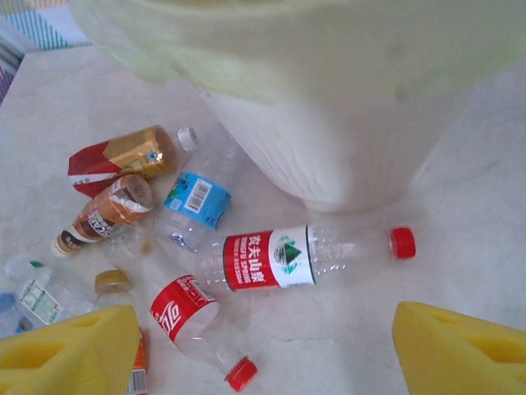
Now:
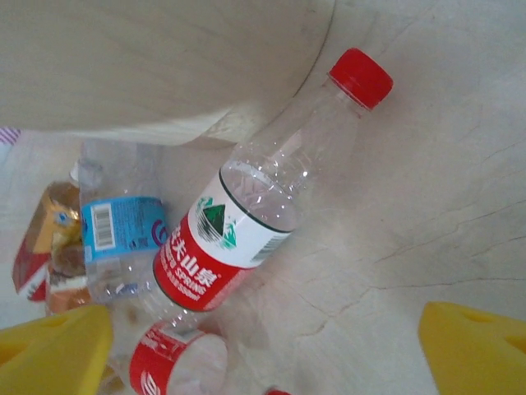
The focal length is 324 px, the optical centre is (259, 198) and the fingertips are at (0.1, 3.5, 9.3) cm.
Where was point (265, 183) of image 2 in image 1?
[326, 255]
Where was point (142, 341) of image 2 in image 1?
[177, 280]
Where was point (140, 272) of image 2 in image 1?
[195, 236]
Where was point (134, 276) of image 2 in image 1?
[188, 235]
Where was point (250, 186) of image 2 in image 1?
[316, 250]
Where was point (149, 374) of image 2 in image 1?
[176, 305]
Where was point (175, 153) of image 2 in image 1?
[258, 177]
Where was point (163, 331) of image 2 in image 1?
[192, 283]
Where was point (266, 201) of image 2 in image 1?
[318, 263]
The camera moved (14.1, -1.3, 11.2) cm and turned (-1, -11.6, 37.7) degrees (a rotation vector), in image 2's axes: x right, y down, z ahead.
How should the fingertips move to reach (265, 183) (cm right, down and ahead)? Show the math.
Match in image 1: (326, 255)
Lens distortion: small
Without the rotation = (326, 255) rotated by (1, 11.6, -37.7) degrees = (415, 175)
Shift in x = 415 − 265 = 150 px
Pixels from centre = 415 − 259 = 156 px
Depth = (focal length × move right − pixels from centre × move ahead) ÷ shift = (324 × 14.1 − 156 × 11.2) ÷ 150 = (4568.4 − 1747.2) ÷ 150 = 2821.2 ÷ 150 = 18.8 cm
Right of the camera = (x − centre x) × depth ÷ focal length = (265 − 259) × 18.8 ÷ 324 = 0.3 cm
Down from the camera = (y − centre y) × depth ÷ focal length = (183 − 198) × 18.8 ÷ 324 = -0.9 cm
From the fingertips = (right, down, depth) − fingertips = (0.3, -0.9, 18.8) − (0.1, 3.5, 9.3) = (0.2, -4.4, 9.5) cm
Between the fingers? no
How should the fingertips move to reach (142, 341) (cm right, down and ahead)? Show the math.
Match in image 1: (177, 280)
Lens distortion: small
Without the rotation = (177, 280) rotated by (1, 11.6, -37.7) degrees = (304, 285)
Shift in x = 304 − 142 = 162 px
Pixels from centre = 304 − 259 = 45 px
Depth = (focal length × move right − pixels from centre × move ahead) ÷ shift = (324 × 14.1 − 45 × 11.2) ÷ 162 = (4568.4 − 504) ÷ 162 = 4064.4 ÷ 162 = 25.1 cm
Right of the camera = (x − centre x) × depth ÷ focal length = (142 − 259) × 25.1 ÷ 324 = -9.1 cm
Down from the camera = (y − centre y) × depth ÷ focal length = (341 − 198) × 25.1 ÷ 324 = 11.1 cm
From the fingertips = (right, down, depth) − fingertips = (-9.1, 11.1, 25.1) − (0.1, 3.5, 9.3) = (-9.2, 7.6, 15.8) cm
Between the fingers? no
